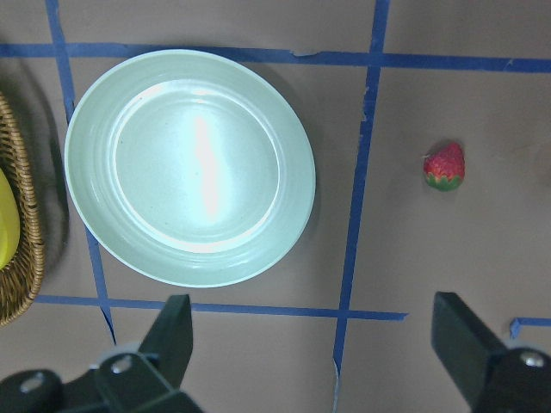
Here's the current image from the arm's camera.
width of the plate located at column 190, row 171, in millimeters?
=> Probably around 195mm.
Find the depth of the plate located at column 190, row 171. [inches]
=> I'd estimate 13.1in.
